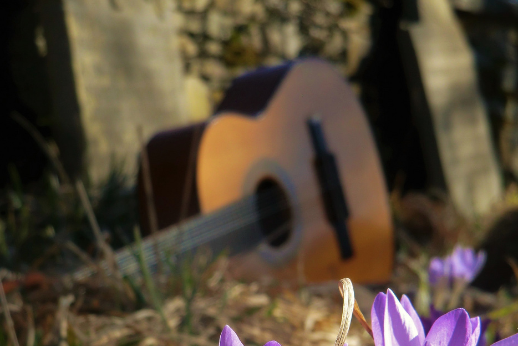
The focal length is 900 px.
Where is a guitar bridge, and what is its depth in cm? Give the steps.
Pixel: (330, 188)
Edge pixels: (313, 118), (348, 257)
Size in the image = √((348 − 313)² + (257 − 118)²) = 143 px
Actual size ≈ 22.0 cm
Depth = focal length × actual size ÷ size in the image = 900 × 22.0 ÷ 143 = 138.5 cm
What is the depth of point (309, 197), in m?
1.347
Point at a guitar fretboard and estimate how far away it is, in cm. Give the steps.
Pixel: (193, 237)
Edge pixels: (73, 276), (276, 209)
Size in the image = √((276 − 73)² + (276 − 209)²) = 214 px
Actual size ≈ 26.4 cm
Depth = focal length × actual size ÷ size in the image = 900 × 26.4 ÷ 214 = 111.0 cm
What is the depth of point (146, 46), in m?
1.497
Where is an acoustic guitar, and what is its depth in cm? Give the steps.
Pixel: (271, 181)
Edge pixels: (140, 186), (384, 181)
Size in the image = √((384 − 140)² + (186 − 181)²) = 244 px
Actual size ≈ 35.3 cm
Depth = focal length × actual size ÷ size in the image = 900 × 35.3 ÷ 244 = 130.2 cm
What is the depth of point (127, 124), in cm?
149.7
